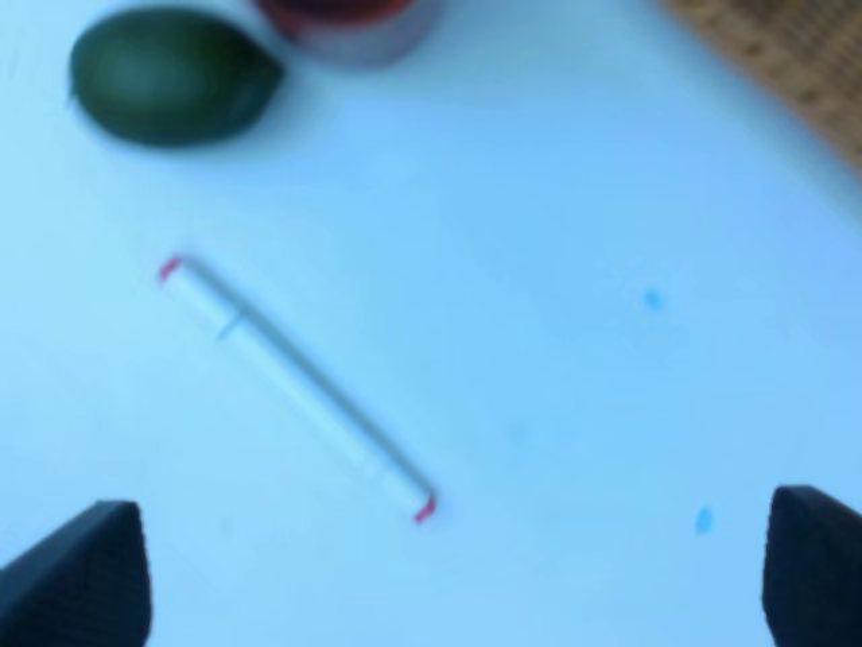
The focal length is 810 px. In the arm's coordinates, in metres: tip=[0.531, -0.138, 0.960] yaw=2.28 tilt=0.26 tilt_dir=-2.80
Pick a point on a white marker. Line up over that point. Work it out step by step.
White marker: at (298, 388)
Going straight down, the gripper lands at: (387, 322)
Offset right in the picture: about -0.038 m
Offset up in the picture: about -0.028 m
Picture right, in the arm's axes = (cos(yaw), sin(yaw)) = (cos(2.28), sin(2.28)) = (-0.651, 0.759)
Picture up, in the arm's axes = (-sin(yaw), cos(yaw)) = (-0.759, -0.651)
Move = offset right * picture right + offset up * picture up = -0.038 * (-0.651, 0.759) + (-0.028) * (-0.759, -0.651) = (0.046, -0.011) m
New position = tip + move = (0.531, -0.138) + (0.046, -0.011) = (0.577, -0.149) m
Length of the move = sqrt(0.046^2 + (-0.011)^2) = 0.047 m
Lined up to begin with (within 0.02 m)? 0.047 >= 0.02, so no
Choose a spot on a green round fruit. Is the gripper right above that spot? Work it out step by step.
Green round fruit: at (177, 76)
Going straight down, the gripper lands at: (387, 322)
Offset right in the picture: about -0.075 m
Offset up in the picture: about 0.095 m
Picture right, in the arm's axes = (cos(yaw), sin(yaw)) = (cos(2.28), sin(2.28)) = (-0.651, 0.759)
Picture up, in the arm's axes = (-sin(yaw), cos(yaw)) = (-0.759, -0.651)
Move = offset right * picture right + offset up * picture up = -0.075 * (-0.651, 0.759) + 0.095 * (-0.759, -0.651) = (-0.023, -0.119) m
New position = tip + move = (0.531, -0.138) + (-0.023, -0.119) = (0.508, -0.257) m
Length of the move = sqrt((-0.023)^2 + (-0.119)^2) = 0.121 m
Lined up (within 0.02 m)? 0.121 >= 0.02, so no
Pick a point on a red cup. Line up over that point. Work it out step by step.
Red cup: at (344, 20)
Going straight down, the gripper lands at: (387, 322)
Offset right in the picture: about -0.015 m
Offset up in the picture: about 0.109 m
Picture right, in the arm's axes = (cos(yaw), sin(yaw)) = (cos(2.28), sin(2.28)) = (-0.651, 0.759)
Picture up, in the arm's axes = (-sin(yaw), cos(yaw)) = (-0.759, -0.651)
Move = offset right * picture right + offset up * picture up = -0.015 * (-0.651, 0.759) + 0.109 * (-0.759, -0.651) = (-0.073, -0.082) m
New position = tip + move = (0.531, -0.138) + (-0.073, -0.082) = (0.458, -0.220) m
Length of the move = sqrt((-0.073)^2 + (-0.082)^2) = 0.110 m
Lined up to begin with (within 0.02 m)? 0.110 >= 0.02, so no
